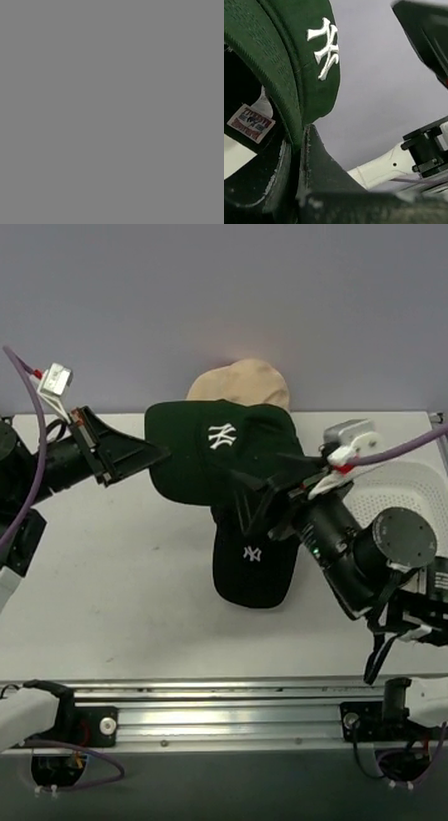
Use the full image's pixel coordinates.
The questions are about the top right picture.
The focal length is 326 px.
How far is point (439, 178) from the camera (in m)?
0.60
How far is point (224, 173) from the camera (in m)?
0.67
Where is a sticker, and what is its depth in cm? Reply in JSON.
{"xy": [250, 123], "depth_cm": 17.4}
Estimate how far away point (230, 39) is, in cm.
10.5
